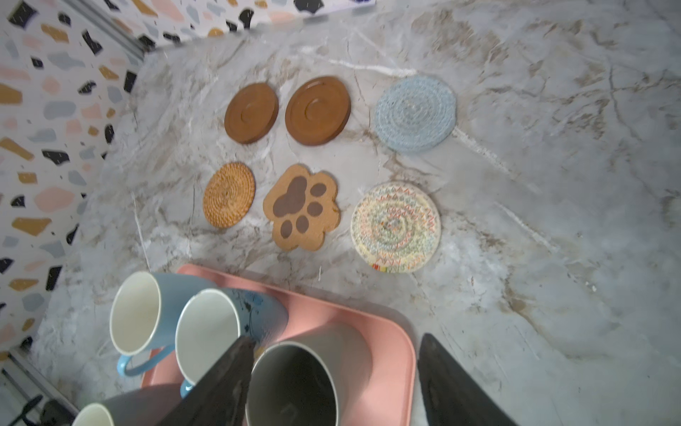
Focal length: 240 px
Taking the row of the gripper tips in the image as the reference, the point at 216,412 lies below it.
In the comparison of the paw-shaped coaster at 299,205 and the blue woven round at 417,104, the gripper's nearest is the paw-shaped coaster.
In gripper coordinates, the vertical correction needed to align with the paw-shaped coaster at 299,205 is 2.3 inches down.
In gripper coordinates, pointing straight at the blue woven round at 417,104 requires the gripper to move up.
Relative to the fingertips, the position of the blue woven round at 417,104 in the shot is higher.
